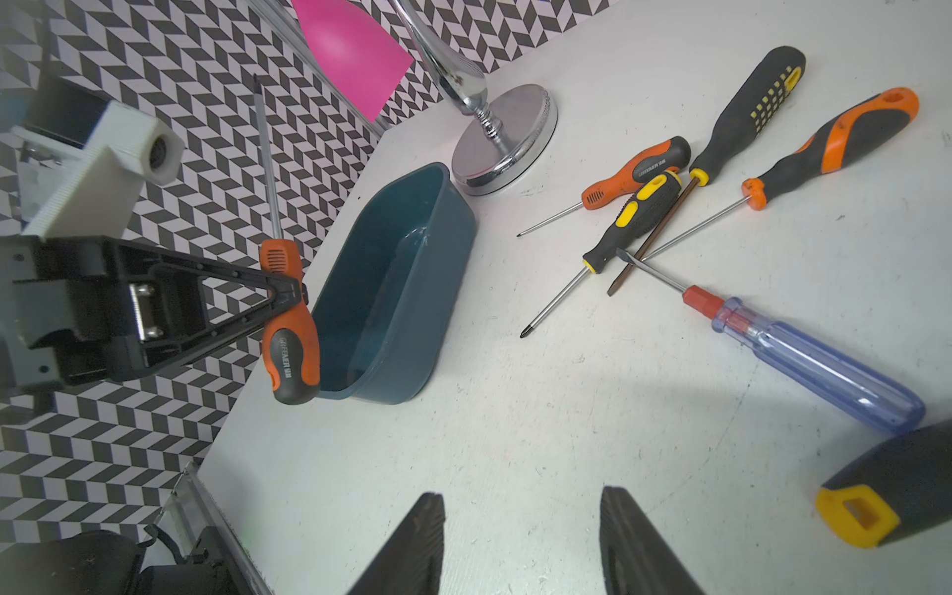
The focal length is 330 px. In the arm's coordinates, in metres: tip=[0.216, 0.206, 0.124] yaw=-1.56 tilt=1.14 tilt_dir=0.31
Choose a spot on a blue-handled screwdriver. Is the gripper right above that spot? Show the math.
Blue-handled screwdriver: pixel (851, 385)
Where the gripper would land: (617, 522)
Error right in the image ≈ 0.109 m
Error up in the image ≈ 0.043 m
Image right, in the arm's axes = (cos(yaw), sin(yaw)) = (cos(-1.56), sin(-1.56)) = (0.011, -1.000)
Image up, in the arm's axes = (-sin(yaw), cos(yaw)) = (1.000, 0.011)
Move = error right * image right + error up * image up = 0.109 * (0.011, -1.000) + 0.043 * (1.000, 0.011) = (0.044, -0.109) m
New position = tip + move = (0.216, 0.206) + (0.044, -0.109) = (0.260, 0.097) m
Distance to move = sqrt(0.044^2 + (-0.109)^2) = 0.118 m
Lined up (within 0.02 m)? 0.118 >= 0.02, so no
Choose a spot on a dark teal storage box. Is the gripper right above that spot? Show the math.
Dark teal storage box: pixel (434, 219)
Where the gripper would land: (617, 522)
Error right in the image ≈ -0.105 m
Error up in the image ≈ 0.219 m
Image right, in the arm's axes = (cos(yaw), sin(yaw)) = (cos(-1.56), sin(-1.56)) = (0.011, -1.000)
Image up, in the arm's axes = (-sin(yaw), cos(yaw)) = (1.000, 0.011)
Move = error right * image right + error up * image up = -0.105 * (0.011, -1.000) + 0.219 * (1.000, 0.011) = (0.218, 0.107) m
New position = tip + move = (0.216, 0.206) + (0.218, 0.107) = (0.434, 0.313) m
Distance to move = sqrt(0.218^2 + 0.107^2) = 0.243 m
Lined up (within 0.02 m)? 0.243 >= 0.02, so no
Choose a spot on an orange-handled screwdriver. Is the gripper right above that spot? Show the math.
Orange-handled screwdriver: pixel (669, 153)
Where the gripper would land: (617, 522)
Error right in the image ≈ 0.083 m
Error up in the image ≈ 0.204 m
Image right, in the arm's axes = (cos(yaw), sin(yaw)) = (cos(-1.56), sin(-1.56)) = (0.011, -1.000)
Image up, in the arm's axes = (-sin(yaw), cos(yaw)) = (1.000, 0.011)
Move = error right * image right + error up * image up = 0.083 * (0.011, -1.000) + 0.204 * (1.000, 0.011) = (0.205, -0.081) m
New position = tip + move = (0.216, 0.206) + (0.205, -0.081) = (0.421, 0.125) m
Distance to move = sqrt(0.205^2 + (-0.081)^2) = 0.220 m
Lined up (within 0.02 m)? 0.220 >= 0.02, so no
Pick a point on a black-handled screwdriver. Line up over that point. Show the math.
Black-handled screwdriver: pixel (771, 81)
Where the gripper would land: (617, 522)
Error right in the image ≈ 0.147 m
Error up in the image ≈ 0.218 m
Image right, in the arm's axes = (cos(yaw), sin(yaw)) = (cos(-1.56), sin(-1.56)) = (0.011, -1.000)
Image up, in the arm's axes = (-sin(yaw), cos(yaw)) = (1.000, 0.011)
Move = error right * image right + error up * image up = 0.147 * (0.011, -1.000) + 0.218 * (1.000, 0.011) = (0.220, -0.145) m
New position = tip + move = (0.216, 0.206) + (0.220, -0.145) = (0.436, 0.061) m
Distance to move = sqrt(0.220^2 + (-0.145)^2) = 0.263 m
Lined up to begin with (within 0.02 m)? 0.263 >= 0.02, so no
